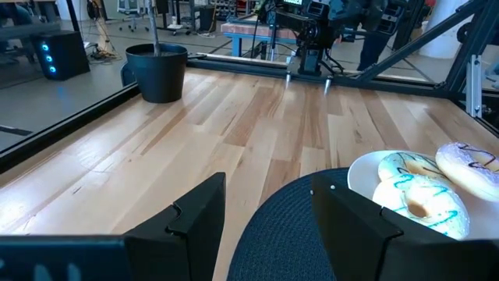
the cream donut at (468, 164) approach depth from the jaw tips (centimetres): 16
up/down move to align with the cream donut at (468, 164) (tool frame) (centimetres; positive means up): -6
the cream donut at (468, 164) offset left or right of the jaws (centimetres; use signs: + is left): -23
